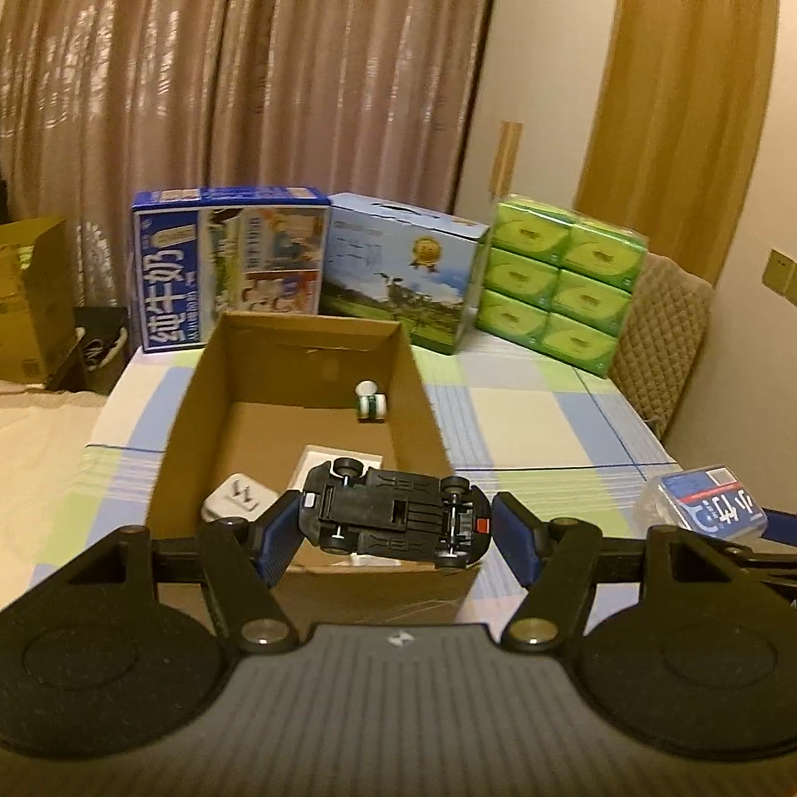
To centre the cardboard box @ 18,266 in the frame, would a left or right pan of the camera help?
left
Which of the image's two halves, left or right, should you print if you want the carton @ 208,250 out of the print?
right
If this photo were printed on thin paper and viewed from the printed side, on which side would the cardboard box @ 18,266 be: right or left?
left
